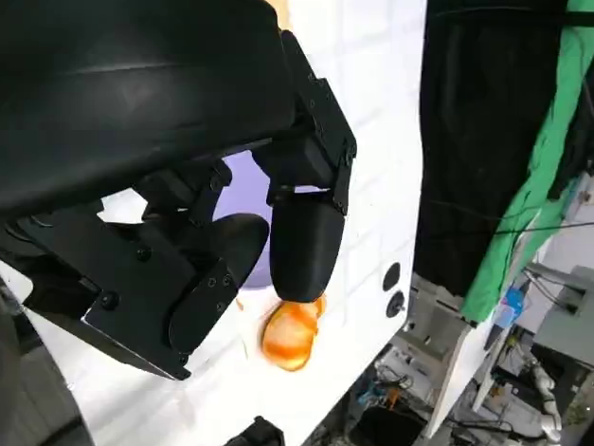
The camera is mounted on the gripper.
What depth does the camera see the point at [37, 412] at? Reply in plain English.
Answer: I'd say 34.8 in.
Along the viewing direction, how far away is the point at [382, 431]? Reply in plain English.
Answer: Approximately 78.9 in.
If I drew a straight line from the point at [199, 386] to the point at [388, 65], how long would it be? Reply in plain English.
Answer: ~16.6 in
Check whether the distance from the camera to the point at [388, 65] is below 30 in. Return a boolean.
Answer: true
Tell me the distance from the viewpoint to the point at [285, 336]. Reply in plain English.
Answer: Looks like 16.8 in.
